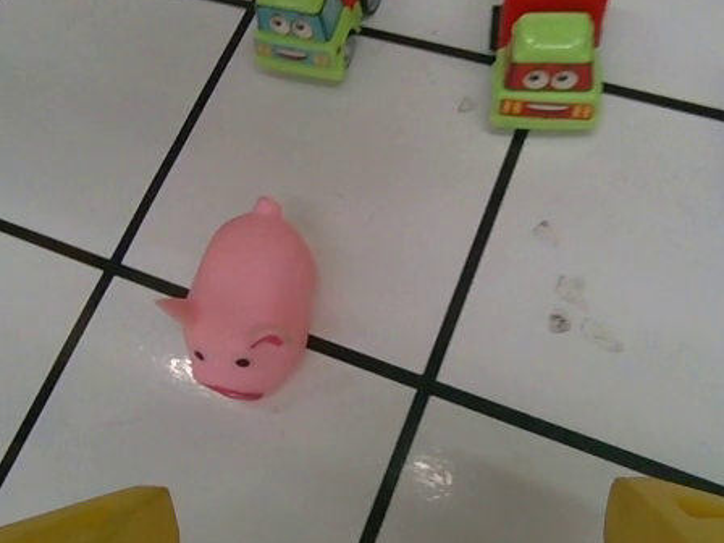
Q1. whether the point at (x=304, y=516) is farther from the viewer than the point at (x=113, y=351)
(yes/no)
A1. no

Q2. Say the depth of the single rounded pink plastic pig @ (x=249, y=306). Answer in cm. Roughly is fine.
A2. 15

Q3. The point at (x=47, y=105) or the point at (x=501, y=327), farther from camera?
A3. point at (x=47, y=105)

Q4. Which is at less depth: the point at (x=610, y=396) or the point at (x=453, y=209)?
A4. point at (x=610, y=396)

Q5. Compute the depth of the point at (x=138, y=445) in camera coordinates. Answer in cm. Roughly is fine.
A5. 17

